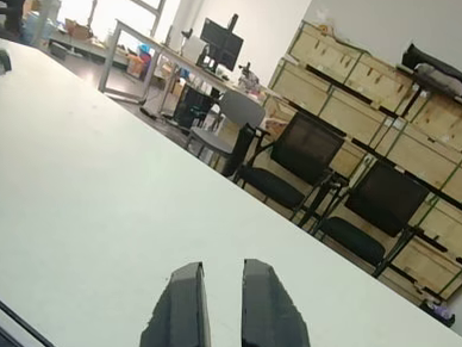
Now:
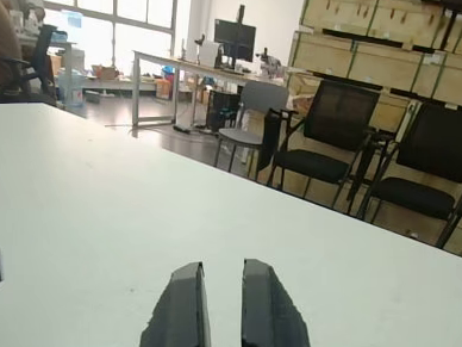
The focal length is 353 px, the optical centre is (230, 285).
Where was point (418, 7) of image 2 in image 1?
[392, 74]
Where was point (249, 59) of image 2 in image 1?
[230, 67]
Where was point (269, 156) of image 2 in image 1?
[235, 167]
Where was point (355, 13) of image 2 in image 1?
[338, 60]
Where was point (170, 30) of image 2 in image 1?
[156, 11]
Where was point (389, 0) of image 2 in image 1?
[370, 59]
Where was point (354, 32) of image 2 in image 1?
[333, 77]
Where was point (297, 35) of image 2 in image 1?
[282, 62]
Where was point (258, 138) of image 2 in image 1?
[229, 148]
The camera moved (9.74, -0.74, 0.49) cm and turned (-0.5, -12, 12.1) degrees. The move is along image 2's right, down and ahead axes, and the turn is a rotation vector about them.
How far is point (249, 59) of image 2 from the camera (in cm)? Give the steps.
Match in image 1: (230, 67)
Lens distortion: small
With the camera's turn undone = (230, 67) rotated by (0.5, 12, -12.1) degrees = (257, 58)
Disparity in x = 257 − 249 = 8 px, too small to triangulate
Depth ≈ 366.8 cm
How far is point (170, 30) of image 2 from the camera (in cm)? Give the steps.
Match in image 1: (156, 11)
Lens distortion: small
With the camera's turn undone = (156, 11) rotated by (0.5, 12, -12.1) degrees = (176, 30)
Disparity in x = 176 − 170 = 6 px, too small to triangulate
Depth ≈ 444.5 cm
